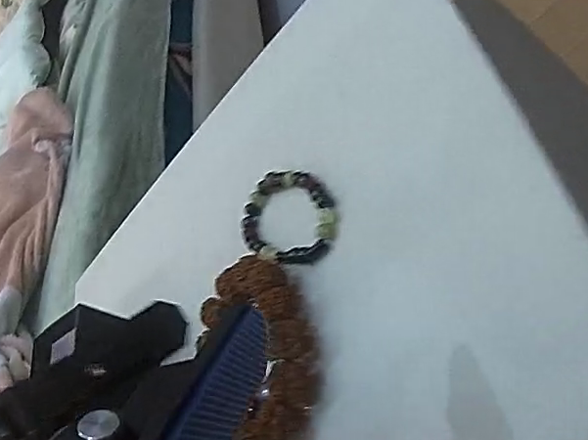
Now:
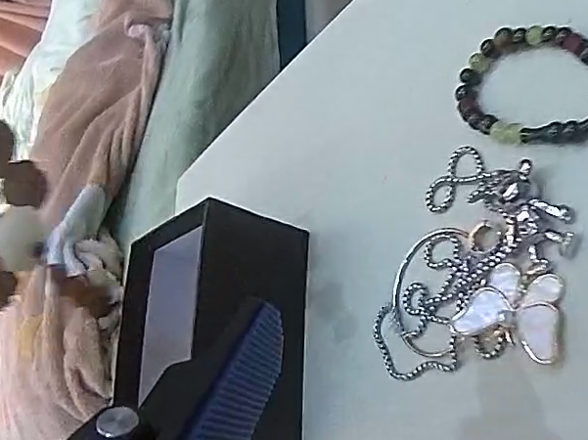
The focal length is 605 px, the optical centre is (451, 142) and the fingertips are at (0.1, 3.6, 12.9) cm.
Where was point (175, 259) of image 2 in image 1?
[63, 353]
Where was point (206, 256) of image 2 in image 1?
[78, 354]
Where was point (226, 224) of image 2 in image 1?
[94, 326]
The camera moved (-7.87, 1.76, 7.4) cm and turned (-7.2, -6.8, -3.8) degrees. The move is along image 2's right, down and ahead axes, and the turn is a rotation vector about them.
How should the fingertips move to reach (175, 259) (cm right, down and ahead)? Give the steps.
Match in image 1: (63, 353)
Lens distortion: too large to triangulate
Depth ~ 33.2 cm
Right of the camera ~ -16.6 cm
Down from the camera ~ 7.1 cm
Offset = (right, down, depth) - fingertips = (-16.6, 7.1, 33.2) - (0.1, 3.6, 12.9) = (-16.7, 3.5, 20.3) cm
Is that point where the fingertips would close? no
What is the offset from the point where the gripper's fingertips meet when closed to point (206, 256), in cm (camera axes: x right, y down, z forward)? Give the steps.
Match in image 1: (78, 354)
Lens distortion: too large to triangulate
Depth ~ 25.3 cm
Right of the camera ~ -11.0 cm
Down from the camera ~ 5.2 cm
Offset = (right, down, depth) - fingertips = (-11.0, 5.2, 25.3) - (0.1, 3.6, 12.9) = (-11.1, 1.6, 12.4) cm
Is that point where the fingertips would close? no
